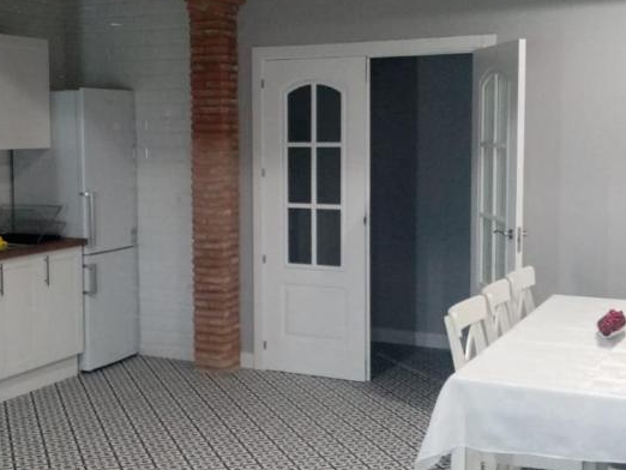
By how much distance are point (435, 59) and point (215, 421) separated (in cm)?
326

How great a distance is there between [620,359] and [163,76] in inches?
157

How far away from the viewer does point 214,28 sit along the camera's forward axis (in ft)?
19.8

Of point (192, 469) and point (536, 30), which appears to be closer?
point (192, 469)

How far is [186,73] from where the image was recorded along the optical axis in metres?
6.47

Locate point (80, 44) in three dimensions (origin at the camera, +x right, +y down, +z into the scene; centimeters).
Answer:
(-168, -138, 674)

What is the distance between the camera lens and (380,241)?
24.0 feet

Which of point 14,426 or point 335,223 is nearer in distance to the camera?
point 14,426

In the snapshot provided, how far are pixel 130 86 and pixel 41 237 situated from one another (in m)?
1.34

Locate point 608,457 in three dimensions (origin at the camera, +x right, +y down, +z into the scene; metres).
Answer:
(0.94, 0.71, 3.10)

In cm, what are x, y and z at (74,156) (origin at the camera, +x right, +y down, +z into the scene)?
(-154, -51, 603)

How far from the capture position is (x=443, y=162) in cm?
705

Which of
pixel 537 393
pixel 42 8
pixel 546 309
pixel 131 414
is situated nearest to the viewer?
pixel 537 393

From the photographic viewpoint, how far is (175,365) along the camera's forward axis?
6.47 meters

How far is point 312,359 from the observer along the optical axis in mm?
6267

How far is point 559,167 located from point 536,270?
61cm

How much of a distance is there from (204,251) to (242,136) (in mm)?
810

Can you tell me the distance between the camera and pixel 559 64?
5.43 metres

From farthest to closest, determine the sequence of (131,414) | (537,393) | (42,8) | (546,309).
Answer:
(42,8)
(131,414)
(546,309)
(537,393)

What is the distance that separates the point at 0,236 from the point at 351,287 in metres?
2.26

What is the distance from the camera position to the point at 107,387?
5.91 m

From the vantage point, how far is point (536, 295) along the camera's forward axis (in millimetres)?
5543

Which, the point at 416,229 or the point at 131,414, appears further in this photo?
the point at 416,229
